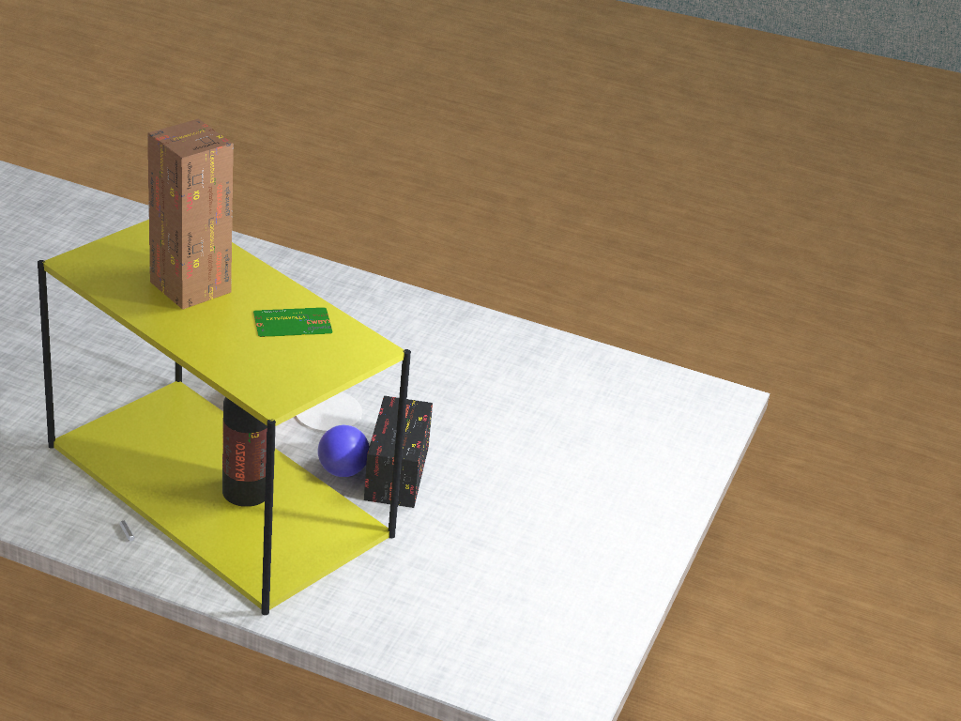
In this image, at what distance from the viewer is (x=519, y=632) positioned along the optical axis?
6.774ft

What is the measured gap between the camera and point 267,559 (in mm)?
2000

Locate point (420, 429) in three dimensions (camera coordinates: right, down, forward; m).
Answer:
(-0.076, 0.088, 2.242)

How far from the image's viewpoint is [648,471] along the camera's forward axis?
233.8 cm

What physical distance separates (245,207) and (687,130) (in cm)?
129.7

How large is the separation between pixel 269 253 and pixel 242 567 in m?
0.726

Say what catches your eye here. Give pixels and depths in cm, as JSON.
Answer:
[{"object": "card", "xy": [292, 322], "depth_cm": 205.0}, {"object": "coaster", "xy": [332, 413], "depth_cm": 237.1}]

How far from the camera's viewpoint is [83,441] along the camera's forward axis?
226.4 cm

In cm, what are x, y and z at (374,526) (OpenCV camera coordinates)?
(-13.0, 20.5, 218.1)

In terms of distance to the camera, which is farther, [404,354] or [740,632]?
[740,632]

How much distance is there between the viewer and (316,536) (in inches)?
84.86

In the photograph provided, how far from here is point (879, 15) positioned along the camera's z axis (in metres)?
5.319

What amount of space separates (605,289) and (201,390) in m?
1.885

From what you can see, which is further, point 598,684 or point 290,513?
point 290,513

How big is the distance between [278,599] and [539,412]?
0.525m

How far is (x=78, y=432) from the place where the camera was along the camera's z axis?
2279 millimetres

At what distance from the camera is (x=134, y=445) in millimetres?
2267
